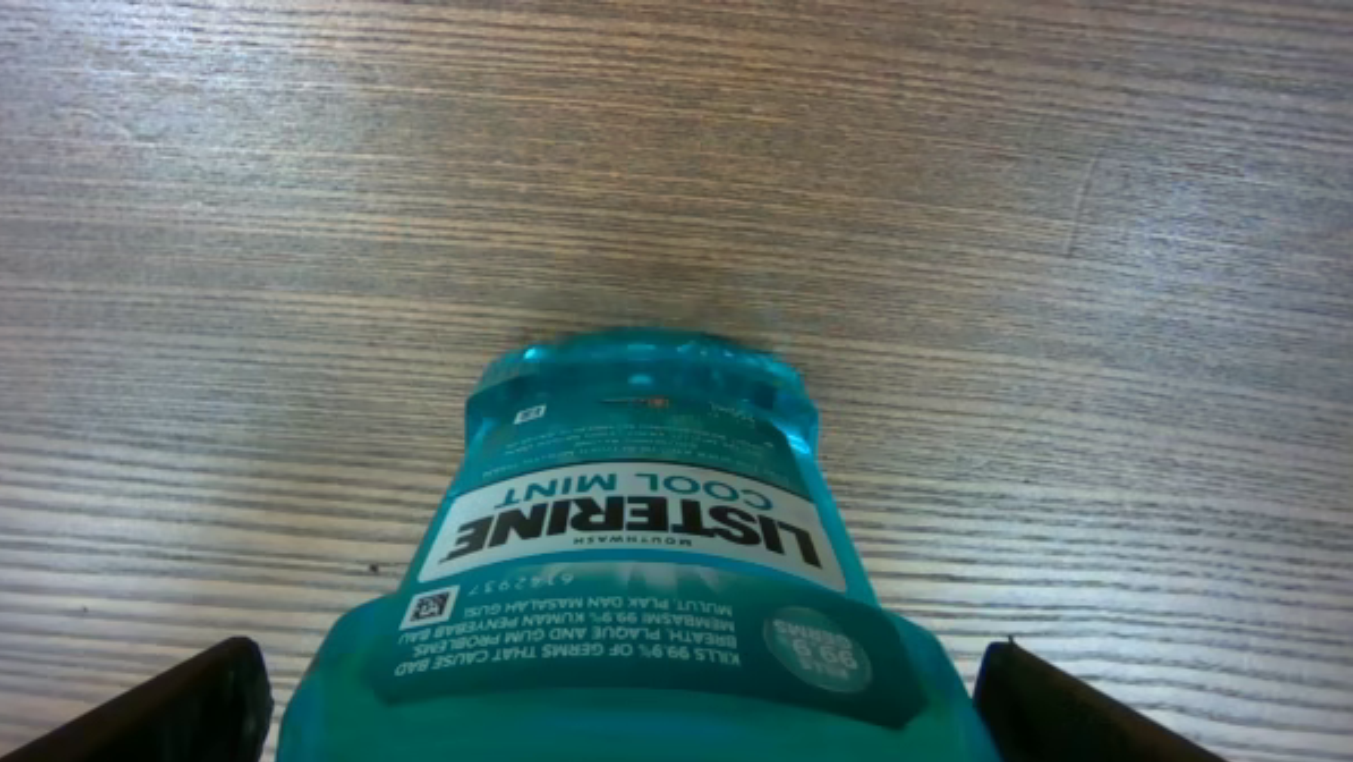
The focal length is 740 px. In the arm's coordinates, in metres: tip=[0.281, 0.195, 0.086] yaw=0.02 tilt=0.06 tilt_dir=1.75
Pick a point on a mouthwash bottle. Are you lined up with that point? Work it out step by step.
Mouthwash bottle: pixel (660, 690)
Spot straight below the gripper: (627, 400)
Offset right in the picture ≈ 0.004 m
Offset up in the picture ≈ 0.017 m, ignoring height (the point only appears below the landing spot because of the viewpoint)
Picture right, in the arm's axes = (cos(yaw), sin(yaw)) = (cos(0.02), sin(0.02)) = (1.000, 0.020)
Picture up, in the arm's axes = (-sin(yaw), cos(yaw)) = (-0.020, 1.000)
Move = offset right × picture right + offset up × picture up = 0.004 × (1.000, 0.020) + 0.017 × (-0.020, 1.000) = (0.004, 0.017) m
Goal = tip + move = (0.281, 0.195) + (0.004, 0.017) = (0.285, 0.212) m
Length of the move = √(0.004² + 0.017²) = 0.017 m
Lined up (within 0.02 m)? 0.017 < 0.02, so yes
